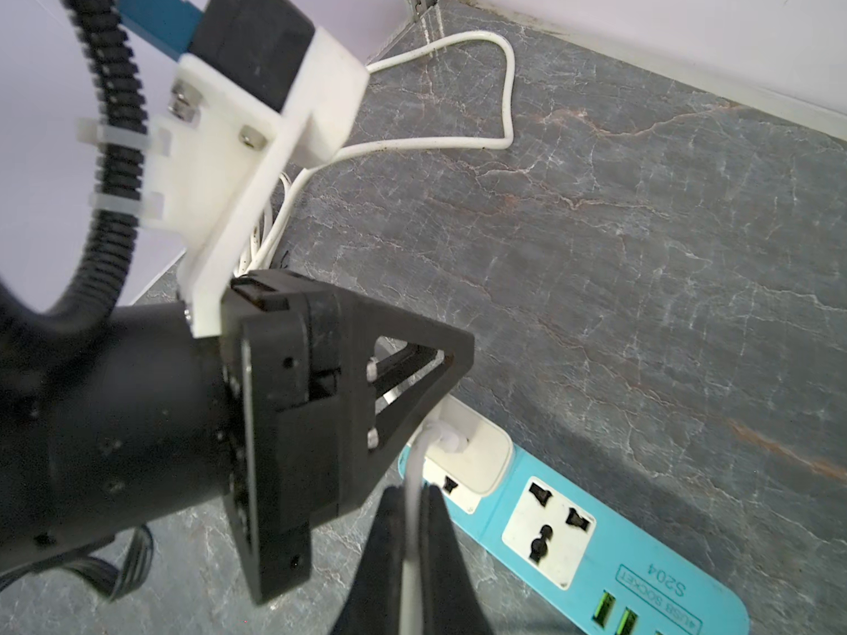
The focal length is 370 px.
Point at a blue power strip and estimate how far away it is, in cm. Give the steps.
Location: (637, 593)
Edge pixels: (563, 614), (627, 521)
Span in pixels = sqrt((627 - 563)^2 + (614 - 521)^2) = 113 px
Real span: about 4.9 cm
Depth = focal length * real span / span in pixels = 370 * 4.9 / 113 = 16.0 cm
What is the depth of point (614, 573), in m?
0.167
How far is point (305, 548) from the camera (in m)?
0.088
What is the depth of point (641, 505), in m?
0.192
